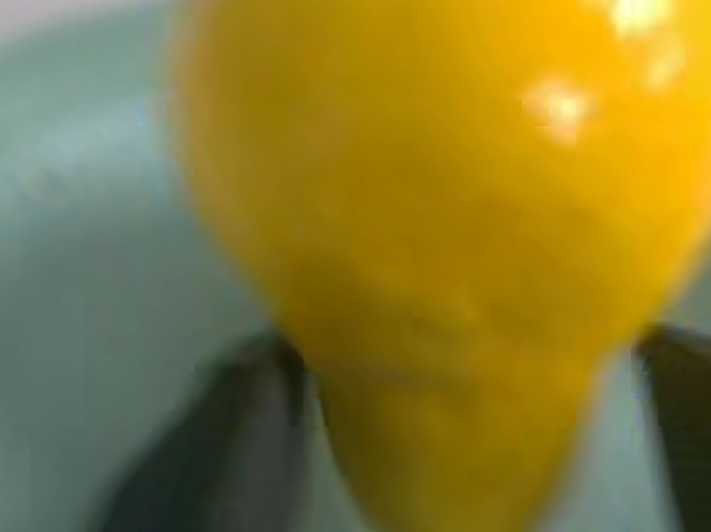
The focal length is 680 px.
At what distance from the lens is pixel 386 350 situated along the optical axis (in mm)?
71

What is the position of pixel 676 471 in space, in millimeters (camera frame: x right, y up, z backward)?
(37, -24, -74)

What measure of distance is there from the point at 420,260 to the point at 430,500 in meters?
0.035

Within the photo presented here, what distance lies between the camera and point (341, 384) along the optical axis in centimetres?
8.0

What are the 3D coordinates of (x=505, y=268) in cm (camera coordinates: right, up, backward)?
(1.5, 0.0, -6.6)

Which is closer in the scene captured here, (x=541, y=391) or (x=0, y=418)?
(x=541, y=391)

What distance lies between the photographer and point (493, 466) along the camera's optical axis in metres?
0.079

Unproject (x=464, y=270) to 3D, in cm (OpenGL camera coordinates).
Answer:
(1.1, 0.0, -6.7)

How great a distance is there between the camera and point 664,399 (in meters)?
0.078

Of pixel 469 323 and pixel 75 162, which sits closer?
pixel 469 323

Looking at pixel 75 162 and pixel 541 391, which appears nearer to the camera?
pixel 541 391

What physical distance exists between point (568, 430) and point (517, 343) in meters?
0.020

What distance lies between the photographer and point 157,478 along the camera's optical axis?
6.9cm

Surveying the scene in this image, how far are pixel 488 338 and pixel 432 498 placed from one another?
2.8 centimetres

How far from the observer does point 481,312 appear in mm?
66

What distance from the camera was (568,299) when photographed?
0.068m

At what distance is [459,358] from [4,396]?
9.3cm

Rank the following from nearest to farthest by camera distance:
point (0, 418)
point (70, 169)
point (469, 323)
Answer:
1. point (469, 323)
2. point (0, 418)
3. point (70, 169)

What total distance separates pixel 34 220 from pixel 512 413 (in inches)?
4.39

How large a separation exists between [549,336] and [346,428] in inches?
1.17

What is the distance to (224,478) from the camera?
0.066 meters

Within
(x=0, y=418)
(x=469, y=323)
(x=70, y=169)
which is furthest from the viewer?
(x=70, y=169)

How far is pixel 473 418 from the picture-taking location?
7.4 centimetres
